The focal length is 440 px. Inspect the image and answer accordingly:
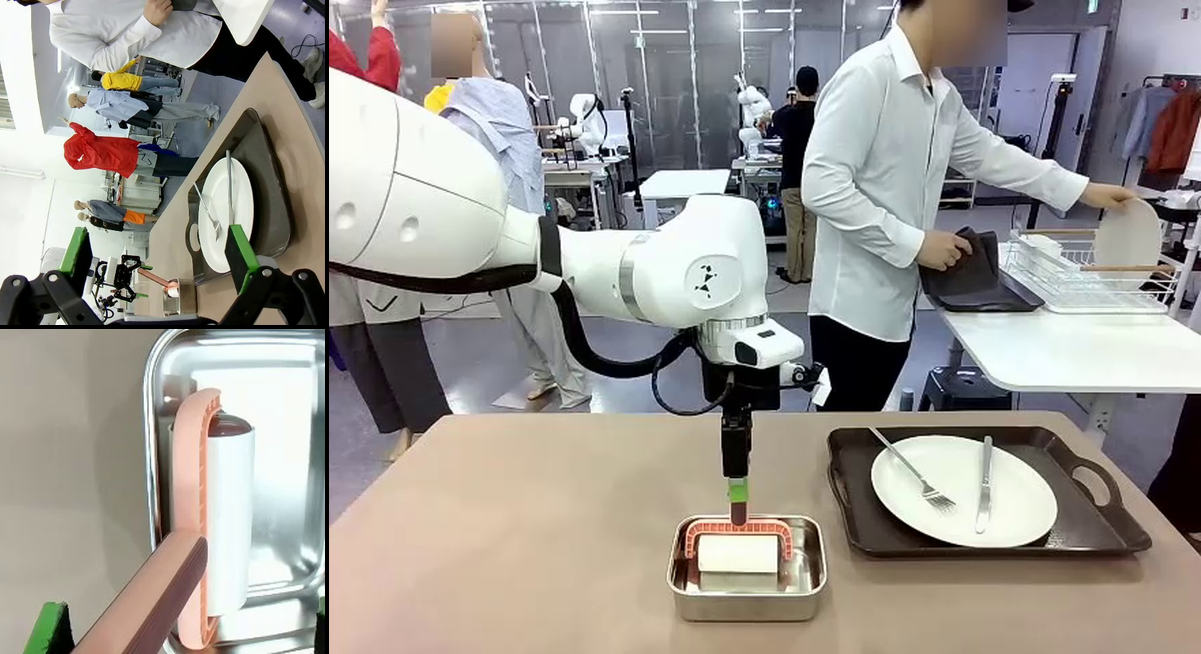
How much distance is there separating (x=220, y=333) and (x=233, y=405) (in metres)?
0.043

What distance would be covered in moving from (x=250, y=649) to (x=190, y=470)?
117 millimetres

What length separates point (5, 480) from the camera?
243 mm

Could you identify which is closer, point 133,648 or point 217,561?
point 133,648

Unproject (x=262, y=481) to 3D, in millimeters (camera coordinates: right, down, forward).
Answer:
(60, -6, 259)

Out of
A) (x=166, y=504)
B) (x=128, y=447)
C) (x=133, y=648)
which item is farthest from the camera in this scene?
(x=128, y=447)

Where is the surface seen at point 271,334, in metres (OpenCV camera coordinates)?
(0.058, -0.085, 0.222)

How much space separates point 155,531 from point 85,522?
0.069 m

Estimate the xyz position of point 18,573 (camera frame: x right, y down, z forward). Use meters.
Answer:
(-0.091, 0.052, 0.265)

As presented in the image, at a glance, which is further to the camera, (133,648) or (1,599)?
(1,599)

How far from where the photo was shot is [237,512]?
0.212 meters

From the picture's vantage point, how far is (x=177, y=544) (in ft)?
0.622

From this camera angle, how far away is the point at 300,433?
0.251 meters

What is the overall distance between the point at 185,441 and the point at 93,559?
111 mm

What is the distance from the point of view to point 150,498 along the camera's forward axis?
0.647ft

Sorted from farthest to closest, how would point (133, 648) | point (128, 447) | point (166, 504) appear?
point (128, 447) > point (166, 504) > point (133, 648)

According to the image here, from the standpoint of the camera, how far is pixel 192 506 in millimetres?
198

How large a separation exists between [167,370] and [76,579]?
139mm

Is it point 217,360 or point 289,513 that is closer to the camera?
point 217,360

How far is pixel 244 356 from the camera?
230 millimetres

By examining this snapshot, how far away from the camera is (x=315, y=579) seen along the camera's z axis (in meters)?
0.280

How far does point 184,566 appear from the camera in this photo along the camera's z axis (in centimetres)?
18.1

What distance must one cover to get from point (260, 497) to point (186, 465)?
8.6 cm
